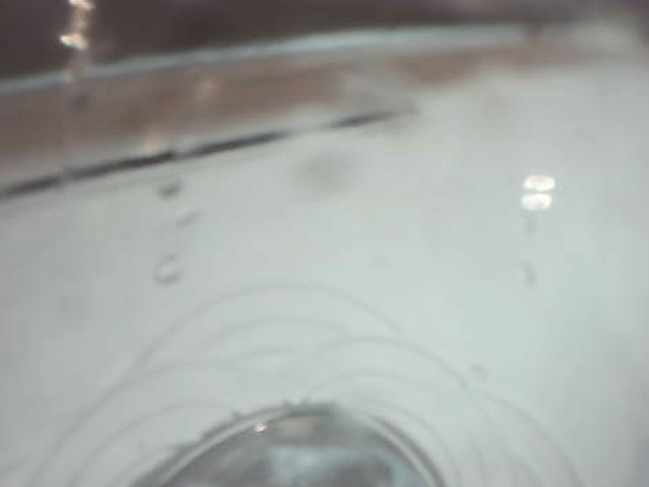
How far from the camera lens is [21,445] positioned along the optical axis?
0.251 m

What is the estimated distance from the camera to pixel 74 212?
0.370m

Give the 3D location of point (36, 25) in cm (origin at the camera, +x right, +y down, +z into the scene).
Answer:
(-19.2, -14.5, 44.6)

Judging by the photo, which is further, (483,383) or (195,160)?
(195,160)

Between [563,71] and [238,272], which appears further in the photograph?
[563,71]

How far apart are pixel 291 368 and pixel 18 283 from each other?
0.142 m

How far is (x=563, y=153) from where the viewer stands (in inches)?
18.89

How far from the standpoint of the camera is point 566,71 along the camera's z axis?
60.7 cm

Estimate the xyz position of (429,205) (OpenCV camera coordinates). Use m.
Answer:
(0.070, -0.025, 0.417)

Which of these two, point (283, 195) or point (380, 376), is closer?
point (380, 376)

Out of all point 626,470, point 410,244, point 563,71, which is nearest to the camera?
point 626,470

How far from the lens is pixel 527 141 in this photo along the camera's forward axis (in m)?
0.491

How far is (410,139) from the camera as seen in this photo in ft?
1.563

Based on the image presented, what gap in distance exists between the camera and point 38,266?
0.332 metres

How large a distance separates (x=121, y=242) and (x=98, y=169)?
0.240 ft

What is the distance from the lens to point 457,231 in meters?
0.398

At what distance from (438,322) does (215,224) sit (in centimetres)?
14.3

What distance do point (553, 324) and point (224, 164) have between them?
23.2 centimetres

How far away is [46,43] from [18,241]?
0.575 feet

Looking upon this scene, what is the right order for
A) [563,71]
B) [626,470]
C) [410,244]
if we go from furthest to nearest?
[563,71] > [410,244] > [626,470]

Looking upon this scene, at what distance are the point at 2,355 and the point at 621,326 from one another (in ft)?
1.001

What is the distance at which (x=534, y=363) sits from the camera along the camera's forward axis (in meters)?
0.307

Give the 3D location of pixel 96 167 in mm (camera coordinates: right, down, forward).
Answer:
(-140, -47, 406)
